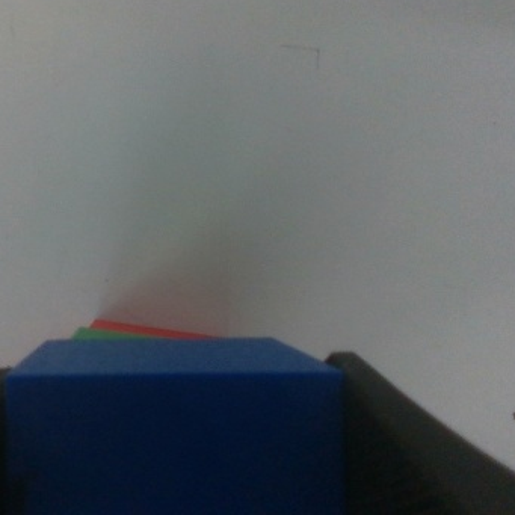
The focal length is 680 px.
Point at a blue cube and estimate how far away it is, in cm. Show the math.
Location: (162, 426)
Opposite edges: (8, 426), (340, 426)
Apparent size = 340 - 8 = 332 px
Actual size ~ 5.2 cm
Distance from the camera = focal length * actual size / apparent size = 680 * 5.2 / 332 = 10.7 cm
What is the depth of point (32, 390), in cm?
10.6
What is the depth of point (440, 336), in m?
0.26
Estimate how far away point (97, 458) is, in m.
0.11
